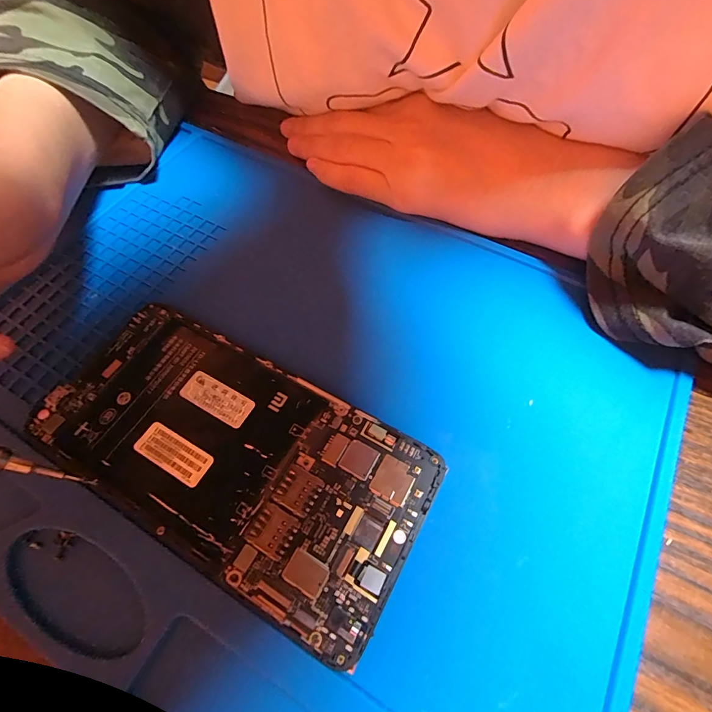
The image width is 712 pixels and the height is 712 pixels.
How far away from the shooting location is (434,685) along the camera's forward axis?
11.6 cm

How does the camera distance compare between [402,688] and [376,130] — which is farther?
[376,130]

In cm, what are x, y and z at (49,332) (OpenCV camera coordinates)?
(-13.9, -1.1, 17.7)

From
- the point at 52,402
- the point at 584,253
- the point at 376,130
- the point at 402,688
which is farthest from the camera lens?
the point at 376,130

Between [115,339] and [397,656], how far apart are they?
16.2 cm

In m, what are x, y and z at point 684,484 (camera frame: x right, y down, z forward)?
(0.122, 0.048, 0.146)

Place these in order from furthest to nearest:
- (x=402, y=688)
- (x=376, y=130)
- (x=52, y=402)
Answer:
(x=376, y=130) → (x=52, y=402) → (x=402, y=688)

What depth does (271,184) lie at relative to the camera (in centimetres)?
21.9

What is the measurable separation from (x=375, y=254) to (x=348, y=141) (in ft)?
0.198

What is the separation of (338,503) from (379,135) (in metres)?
0.173

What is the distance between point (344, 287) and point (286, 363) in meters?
0.053

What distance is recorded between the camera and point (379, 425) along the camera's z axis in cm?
14.7

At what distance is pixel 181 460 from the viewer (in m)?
0.145

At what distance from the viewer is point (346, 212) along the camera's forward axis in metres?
0.210

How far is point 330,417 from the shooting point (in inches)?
5.86

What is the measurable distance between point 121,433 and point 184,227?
113 millimetres

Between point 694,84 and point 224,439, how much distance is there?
0.206 m

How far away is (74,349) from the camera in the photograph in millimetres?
172

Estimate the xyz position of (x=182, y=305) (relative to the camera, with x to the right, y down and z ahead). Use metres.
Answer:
(-0.080, -0.023, 0.179)

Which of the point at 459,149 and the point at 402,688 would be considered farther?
the point at 459,149

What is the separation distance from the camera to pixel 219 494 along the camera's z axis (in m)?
0.138

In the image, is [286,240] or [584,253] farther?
[286,240]

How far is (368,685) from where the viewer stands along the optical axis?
0.115 meters
